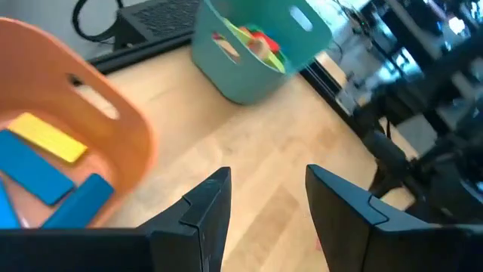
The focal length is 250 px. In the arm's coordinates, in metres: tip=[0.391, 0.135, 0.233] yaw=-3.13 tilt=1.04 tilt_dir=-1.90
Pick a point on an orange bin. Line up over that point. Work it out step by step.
Orange bin: pixel (39, 63)
Spot straight below the gripper: (150, 255)
Gap right in the image: about -0.151 m
Gap up in the image: about 0.138 m
Image right, in the arm's axes = (cos(yaw), sin(yaw)) = (cos(-3.13), sin(-3.13)) = (-1.000, -0.012)
Image up, in the arm's axes = (-sin(yaw), cos(yaw)) = (0.012, -1.000)
Move = gap right * image right + gap up * image up = -0.151 * (-1.000, -0.012) + 0.138 * (0.012, -1.000) = (0.153, -0.136) m
New position = tip + move = (0.391, 0.135) + (0.153, -0.136) = (0.544, -0.001) m
Length of the move = sqrt(0.153^2 + (-0.136)^2) = 0.205 m
Lined up already (within 0.02 m)? 0.205 >= 0.02, so no
